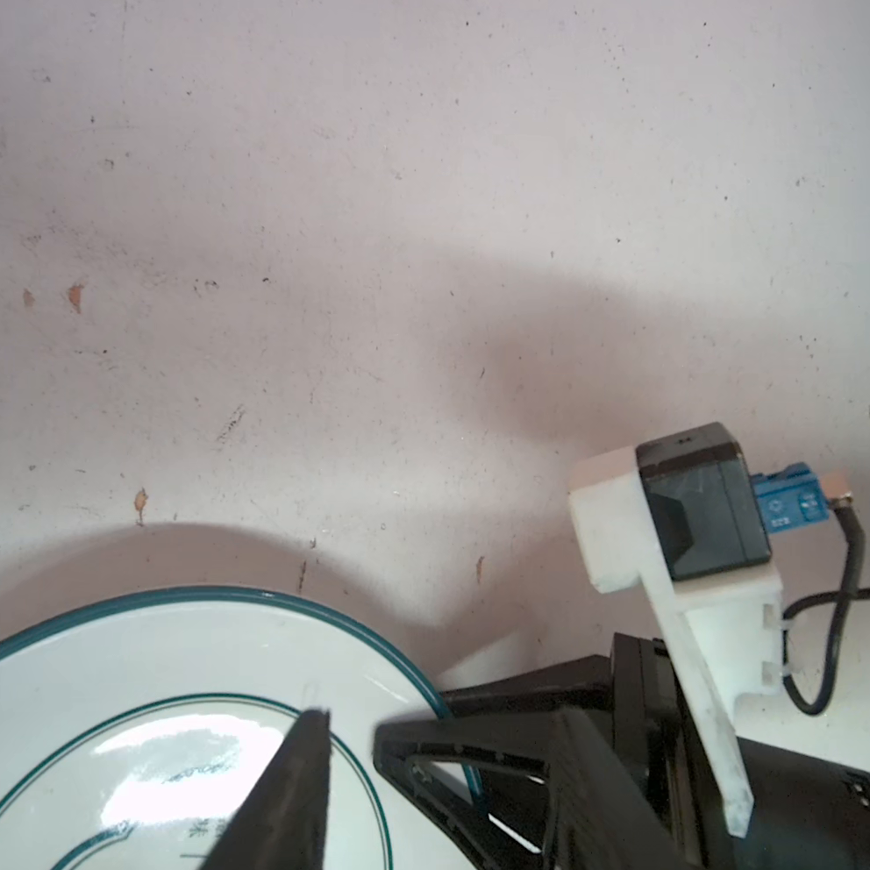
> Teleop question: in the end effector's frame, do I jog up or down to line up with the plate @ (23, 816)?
down
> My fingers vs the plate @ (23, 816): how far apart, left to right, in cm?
left by 11.6
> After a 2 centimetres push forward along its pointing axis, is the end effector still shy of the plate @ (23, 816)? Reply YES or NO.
YES.
